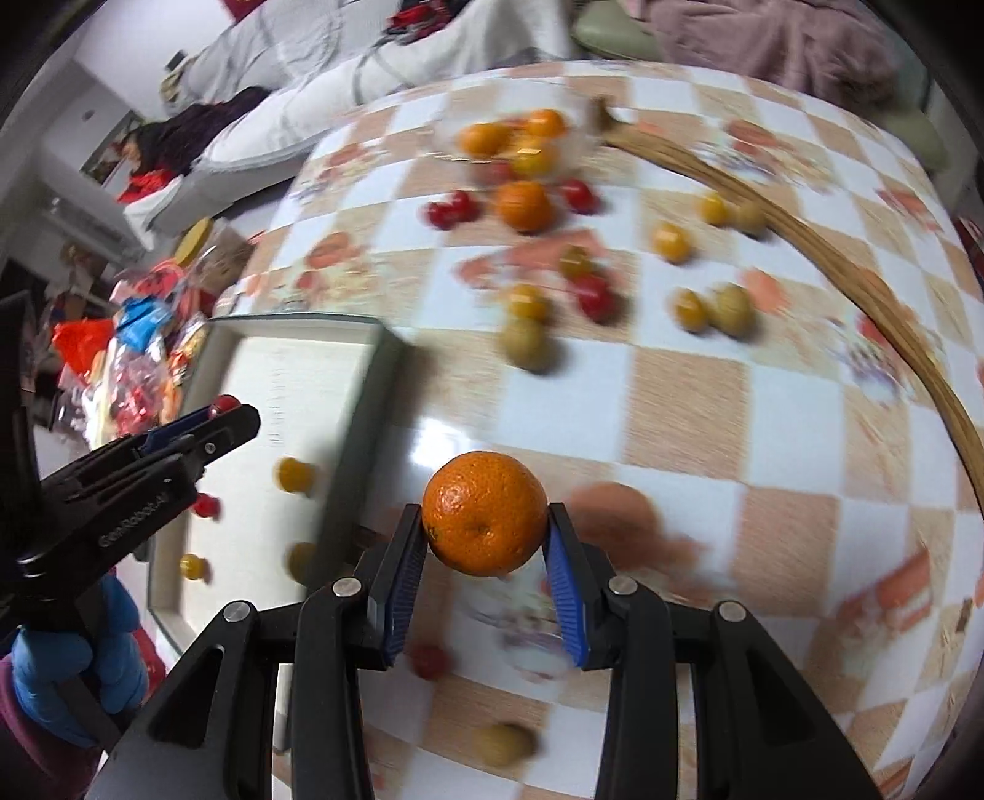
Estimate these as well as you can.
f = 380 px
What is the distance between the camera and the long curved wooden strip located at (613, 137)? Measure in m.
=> roughly 0.224 meters
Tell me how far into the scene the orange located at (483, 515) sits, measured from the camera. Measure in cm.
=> roughly 10.3 centimeters
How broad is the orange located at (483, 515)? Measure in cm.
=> roughly 3.7 centimeters
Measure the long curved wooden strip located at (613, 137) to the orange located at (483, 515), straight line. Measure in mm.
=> roughly 295 millimeters
